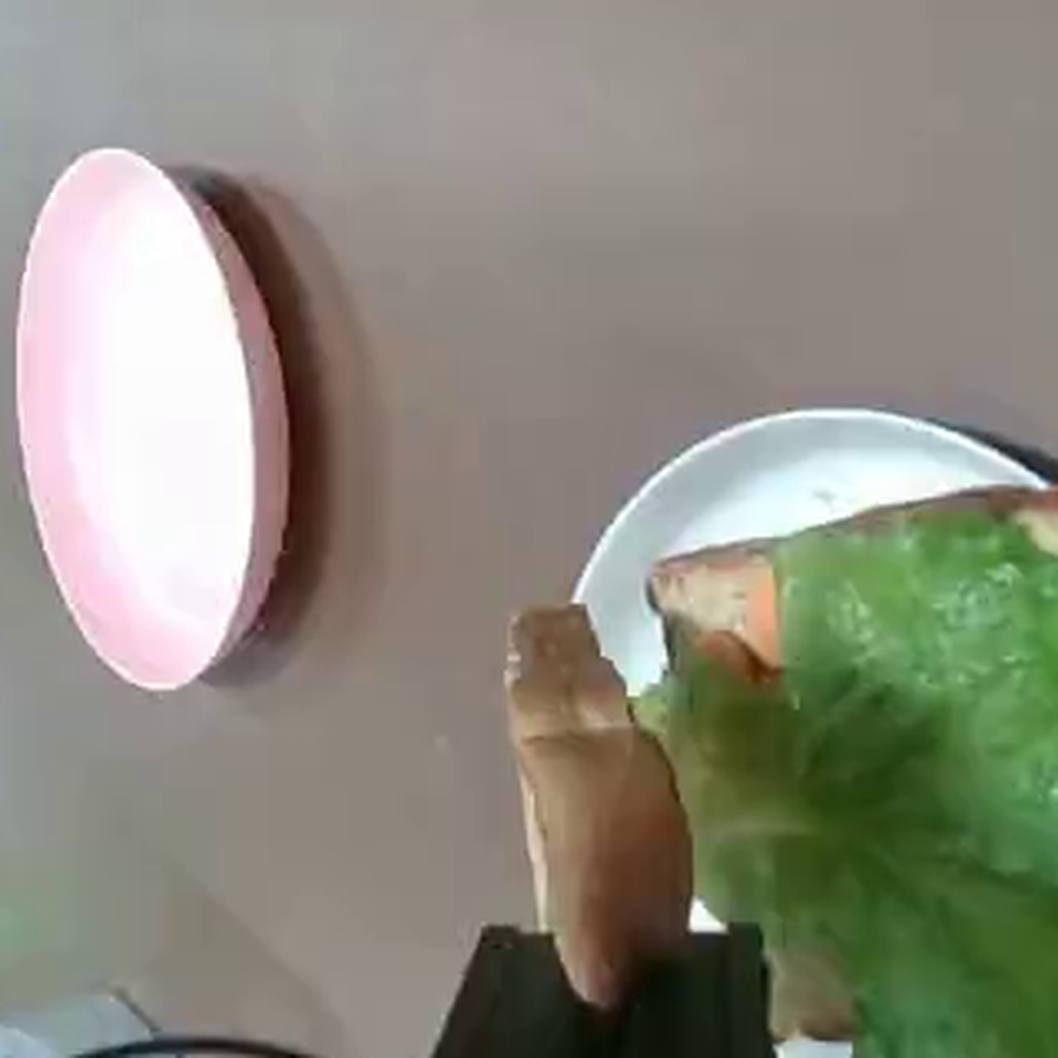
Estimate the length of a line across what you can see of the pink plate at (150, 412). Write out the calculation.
Real size: about 19.3 cm
Edge pixels: (130, 154), (174, 686)
Size in pixels = sqrt((174 - 130)^2 + (686 - 154)^2) = 534 px
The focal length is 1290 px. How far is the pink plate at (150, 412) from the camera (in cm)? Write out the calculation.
Distance = focal length * real size / size in pixels = 1290 * 19.3 / 534 = 46.6 cm
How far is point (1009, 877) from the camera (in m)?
0.207
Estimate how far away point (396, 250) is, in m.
0.392
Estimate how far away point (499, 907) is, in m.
0.400
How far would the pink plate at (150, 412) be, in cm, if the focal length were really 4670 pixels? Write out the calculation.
Distance = focal length * real size / size in pixels = 4670 * 19.3 / 534 = 168.8 cm
